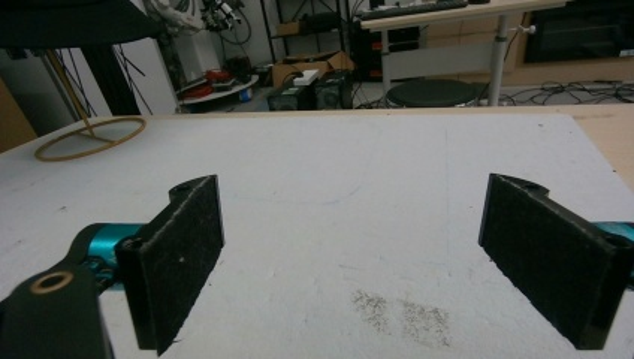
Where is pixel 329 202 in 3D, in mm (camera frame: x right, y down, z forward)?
(10, 20, 269)

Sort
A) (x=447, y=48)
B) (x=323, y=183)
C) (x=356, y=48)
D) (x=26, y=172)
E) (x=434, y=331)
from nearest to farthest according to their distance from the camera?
(x=434, y=331) < (x=323, y=183) < (x=26, y=172) < (x=447, y=48) < (x=356, y=48)

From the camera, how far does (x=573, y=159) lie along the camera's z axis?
272 mm

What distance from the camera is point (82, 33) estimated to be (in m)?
0.381

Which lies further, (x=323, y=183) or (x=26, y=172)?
(x=26, y=172)

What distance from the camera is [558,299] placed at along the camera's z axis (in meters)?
0.074

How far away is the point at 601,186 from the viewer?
237 millimetres

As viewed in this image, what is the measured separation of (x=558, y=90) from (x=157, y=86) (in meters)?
2.638

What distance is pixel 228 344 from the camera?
0.563ft

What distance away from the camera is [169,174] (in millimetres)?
363

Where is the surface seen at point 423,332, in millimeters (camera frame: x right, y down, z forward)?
(53, 77, 161)

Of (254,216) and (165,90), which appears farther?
(165,90)

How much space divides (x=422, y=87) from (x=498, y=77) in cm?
80.0

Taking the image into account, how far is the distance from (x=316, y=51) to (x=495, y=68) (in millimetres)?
1914

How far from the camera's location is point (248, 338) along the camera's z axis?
17.3 centimetres

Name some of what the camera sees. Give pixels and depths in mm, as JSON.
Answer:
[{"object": "stand", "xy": [88, 138], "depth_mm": 526}]

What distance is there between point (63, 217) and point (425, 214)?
1.104 ft

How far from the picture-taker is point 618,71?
2.029m
